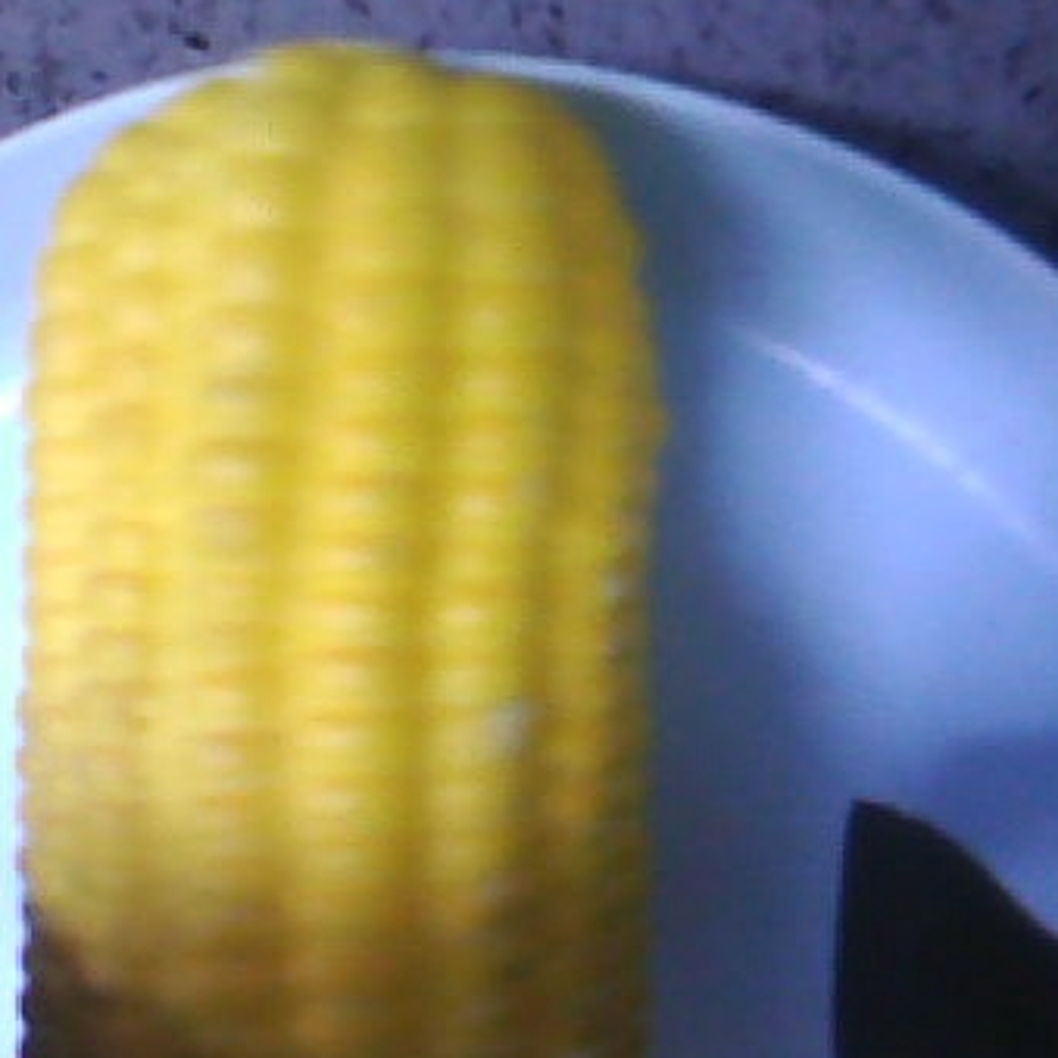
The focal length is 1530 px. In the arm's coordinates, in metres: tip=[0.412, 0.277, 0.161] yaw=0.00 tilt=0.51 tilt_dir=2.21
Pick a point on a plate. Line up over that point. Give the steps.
Plate: pixel (981, 582)
Going straight down, the gripper lands at: (425, 981)
Gap right in the image ≈ 0.041 m
Gap up in the image ≈ 0.029 m
Image right, in the arm's axes = (cos(yaw), sin(yaw)) = (cos(0.00), sin(0.00)) = (1.000, 0.000)
Image up, in the arm's axes = (-sin(yaw), cos(yaw)) = (0.000, 1.000)
Move = gap right × image right + gap up × image up = 0.041 × (1.000, 0.000) + 0.029 × (0.000, 1.000) = (0.041, 0.029) m
Goal = tip + move = (0.412, 0.277) + (0.041, 0.029) = (0.453, 0.306) m
Distance to move = √(0.041² + 0.029²) = 0.050 m
Lined up to begin with (within 0.02 m)? 0.050 ≥ 0.02, so no
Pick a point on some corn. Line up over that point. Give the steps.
Corn: pixel (344, 410)
Going straight down, the gripper lands at: (425, 981)
Gap right in the image ≈ 0.000 m
Gap up in the image ≈ 0.041 m
Image right, in the arm's axes = (cos(yaw), sin(yaw)) = (cos(0.00), sin(0.00)) = (1.000, 0.000)
Image up, in the arm's axes = (-sin(yaw), cos(yaw)) = (0.000, 1.000)
Move = gap right × image right + gap up × image up = 0.000 × (1.000, 0.000) + 0.041 × (0.000, 1.000) = (0.000, 0.041) m
Goal = tip + move = (0.412, 0.277) + (0.000, 0.041) = (0.412, 0.318) m
Distance to move = √(0.000² + 0.041²) = 0.041 m
Lined up to begin with (within 0.02 m)? 0.041 ≥ 0.02, so no
